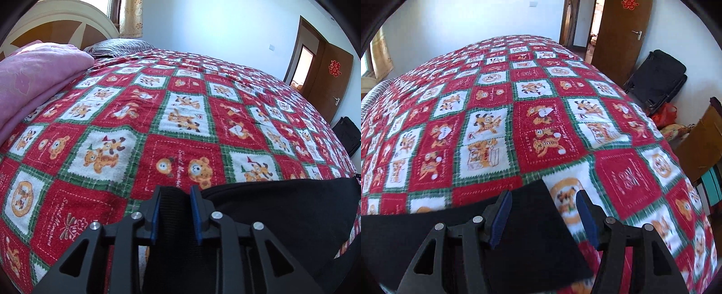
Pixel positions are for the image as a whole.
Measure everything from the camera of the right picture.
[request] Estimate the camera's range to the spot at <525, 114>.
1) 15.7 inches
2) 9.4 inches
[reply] 2
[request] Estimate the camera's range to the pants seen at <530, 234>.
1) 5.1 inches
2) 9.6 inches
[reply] 1
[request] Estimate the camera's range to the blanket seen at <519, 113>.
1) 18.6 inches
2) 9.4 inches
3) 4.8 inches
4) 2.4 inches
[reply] 2
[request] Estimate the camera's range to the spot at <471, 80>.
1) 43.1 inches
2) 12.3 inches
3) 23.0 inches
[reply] 2
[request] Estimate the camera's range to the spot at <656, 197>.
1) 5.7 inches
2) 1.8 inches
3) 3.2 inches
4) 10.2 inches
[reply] 1
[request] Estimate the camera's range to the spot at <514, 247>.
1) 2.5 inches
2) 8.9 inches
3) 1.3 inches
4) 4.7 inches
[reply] 4
